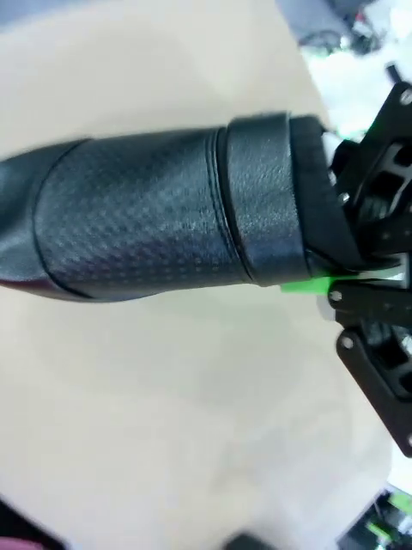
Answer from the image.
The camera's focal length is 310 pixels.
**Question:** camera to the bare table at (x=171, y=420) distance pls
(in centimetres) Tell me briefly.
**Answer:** The range from the camera to the bare table at (x=171, y=420) is 30.3 cm.

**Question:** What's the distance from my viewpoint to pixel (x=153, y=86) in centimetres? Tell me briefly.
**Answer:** The depth of pixel (x=153, y=86) is 25.8 cm.

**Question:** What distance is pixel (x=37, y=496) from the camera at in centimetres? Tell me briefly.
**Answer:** The z-distance from the camera to pixel (x=37, y=496) is 23.2 cm.

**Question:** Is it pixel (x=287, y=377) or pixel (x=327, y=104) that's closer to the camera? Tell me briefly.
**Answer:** Comparing pixel (x=287, y=377) and pixel (x=327, y=104), the smaller distance from the camera belongs to pixel (x=287, y=377).

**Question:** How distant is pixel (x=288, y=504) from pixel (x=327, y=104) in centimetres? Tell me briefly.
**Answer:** Pixel (x=327, y=104) and pixel (x=288, y=504) sit about 72.6 cm from each other.

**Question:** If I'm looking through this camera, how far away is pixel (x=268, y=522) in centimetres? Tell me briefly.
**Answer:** Pixel (x=268, y=522) is at a depth of 41.5 cm.

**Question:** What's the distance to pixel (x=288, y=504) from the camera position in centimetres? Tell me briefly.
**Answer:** Pixel (x=288, y=504) has a depth from the camera of 43.3 cm.

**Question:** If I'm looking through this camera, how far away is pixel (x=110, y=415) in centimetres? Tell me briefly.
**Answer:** The depth of pixel (x=110, y=415) is 27.0 cm.

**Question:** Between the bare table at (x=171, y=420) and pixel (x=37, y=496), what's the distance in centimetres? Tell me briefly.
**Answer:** A string stretched from the bare table at (x=171, y=420) to pixel (x=37, y=496) would measure 17.8 cm.

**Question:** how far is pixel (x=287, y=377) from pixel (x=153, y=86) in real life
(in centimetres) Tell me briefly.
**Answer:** Pixel (x=153, y=86) and pixel (x=287, y=377) sit about 36.8 cm from each other.

